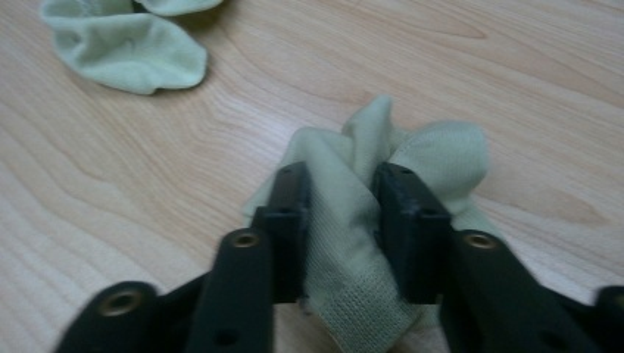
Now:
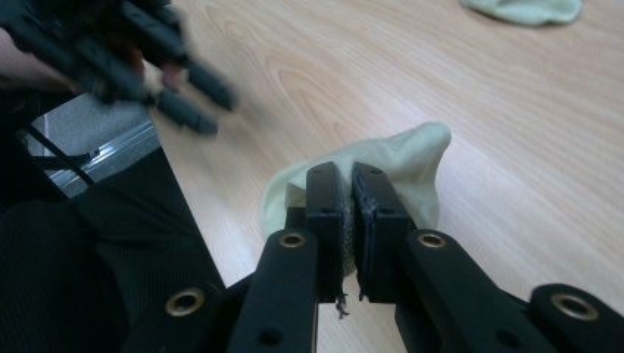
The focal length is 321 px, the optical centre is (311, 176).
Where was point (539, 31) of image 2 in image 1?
[157, 104]
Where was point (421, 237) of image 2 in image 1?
on the gripper
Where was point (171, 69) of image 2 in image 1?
out of view
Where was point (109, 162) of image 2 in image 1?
out of view
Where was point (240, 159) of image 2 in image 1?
out of view
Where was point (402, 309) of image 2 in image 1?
on the gripper
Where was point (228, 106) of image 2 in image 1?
out of view
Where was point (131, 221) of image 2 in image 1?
out of view
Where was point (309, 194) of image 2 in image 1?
on the gripper
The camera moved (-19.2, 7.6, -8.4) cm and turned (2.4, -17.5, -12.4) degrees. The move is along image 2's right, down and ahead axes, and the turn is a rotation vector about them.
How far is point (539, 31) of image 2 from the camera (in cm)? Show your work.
Match in image 1: (157, 104)
Lens distortion: small
With the camera's turn undone = (157, 104) rotated by (-2.4, 17.5, 12.4) degrees = (281, 105)
Parallax in x = 281 − 539 = -258 px
Pixels from centre = 281 − 311 = -30 px
Depth = (focal length × move right − pixels from centre × move ahead) ÷ parallax = (321 × (-19.2) − (-30) × (-8.4)) ÷ (-258) = (-6163.2 − 252) ÷ (-258) = -6415.2 ÷ (-258) = 24.9 cm
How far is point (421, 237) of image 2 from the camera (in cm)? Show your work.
Match in image 1: it moves with the camera, so can't triangulate
Estimated depth ≈ 7.3 cm
